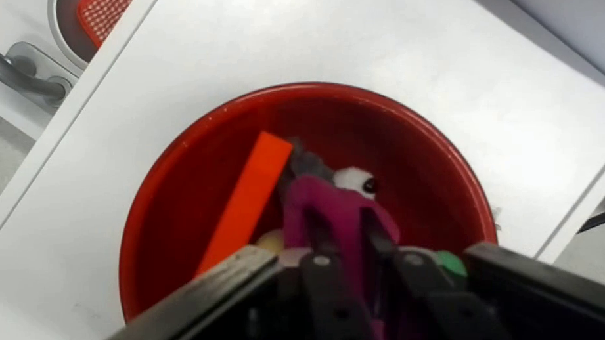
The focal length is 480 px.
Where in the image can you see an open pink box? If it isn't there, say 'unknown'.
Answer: unknown
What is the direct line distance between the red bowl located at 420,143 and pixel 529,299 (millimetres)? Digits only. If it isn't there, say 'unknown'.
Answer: 108
